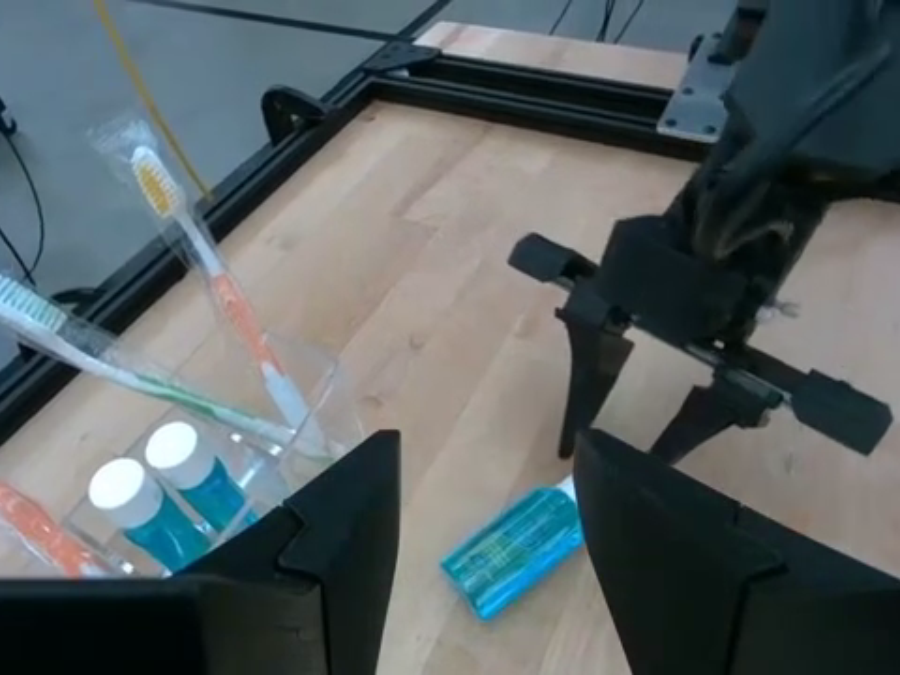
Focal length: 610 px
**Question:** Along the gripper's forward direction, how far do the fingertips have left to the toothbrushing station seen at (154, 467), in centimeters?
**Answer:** 11.6 centimeters forward.

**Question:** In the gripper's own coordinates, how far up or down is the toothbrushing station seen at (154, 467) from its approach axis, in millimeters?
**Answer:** Move the gripper 76 millimeters down.

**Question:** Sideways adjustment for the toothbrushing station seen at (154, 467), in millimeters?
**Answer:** Just about 122 millimeters to the left.

